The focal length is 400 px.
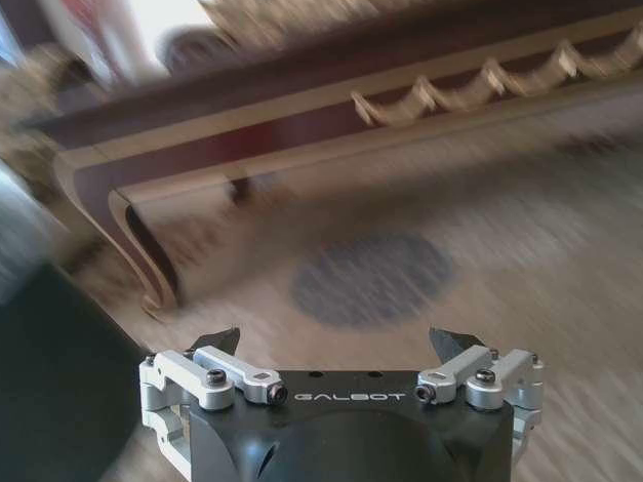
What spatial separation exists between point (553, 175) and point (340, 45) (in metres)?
0.81

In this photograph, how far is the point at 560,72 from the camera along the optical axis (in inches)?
25.01

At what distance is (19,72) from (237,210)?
86.4cm

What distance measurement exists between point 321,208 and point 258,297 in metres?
0.47

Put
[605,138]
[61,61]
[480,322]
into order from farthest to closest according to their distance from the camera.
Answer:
[61,61] > [605,138] > [480,322]

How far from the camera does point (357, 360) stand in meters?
0.70

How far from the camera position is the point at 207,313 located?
951 mm

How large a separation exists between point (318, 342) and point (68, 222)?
40.56 inches

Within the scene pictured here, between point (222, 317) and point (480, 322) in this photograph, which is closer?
point (480, 322)

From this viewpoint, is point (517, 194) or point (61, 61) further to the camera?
point (61, 61)

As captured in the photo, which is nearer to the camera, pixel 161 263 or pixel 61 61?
pixel 161 263

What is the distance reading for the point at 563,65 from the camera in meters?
0.63

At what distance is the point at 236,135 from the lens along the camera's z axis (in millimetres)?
729

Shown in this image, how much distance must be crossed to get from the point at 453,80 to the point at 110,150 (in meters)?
0.63

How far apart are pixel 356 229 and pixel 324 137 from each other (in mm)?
456

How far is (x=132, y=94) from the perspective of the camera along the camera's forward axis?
67.4 centimetres

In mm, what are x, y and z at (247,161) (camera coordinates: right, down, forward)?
(-139, -149, 753)

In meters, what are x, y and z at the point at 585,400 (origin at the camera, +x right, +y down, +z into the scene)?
(0.357, 0.217, 0.542)

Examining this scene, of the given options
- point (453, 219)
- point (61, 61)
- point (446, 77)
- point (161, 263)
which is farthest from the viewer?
point (61, 61)

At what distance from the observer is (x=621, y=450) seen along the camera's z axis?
476mm

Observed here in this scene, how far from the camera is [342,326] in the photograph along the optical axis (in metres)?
0.79

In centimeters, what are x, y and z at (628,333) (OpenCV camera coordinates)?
(47.4, 14.4, 61.9)

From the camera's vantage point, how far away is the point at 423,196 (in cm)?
121.5
